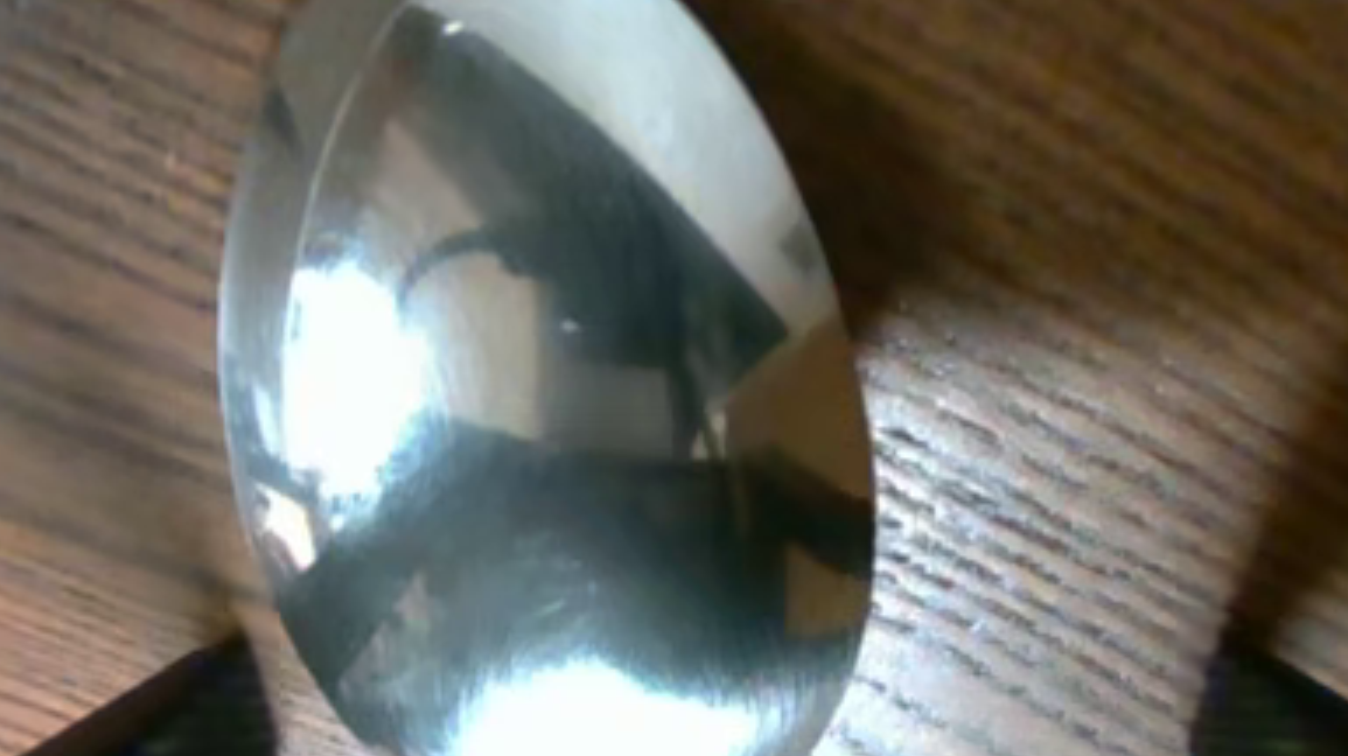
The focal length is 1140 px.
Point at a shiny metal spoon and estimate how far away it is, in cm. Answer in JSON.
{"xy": [544, 425], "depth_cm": 7.1}
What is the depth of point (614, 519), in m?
0.07
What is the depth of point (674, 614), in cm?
7.5
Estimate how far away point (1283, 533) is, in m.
0.09
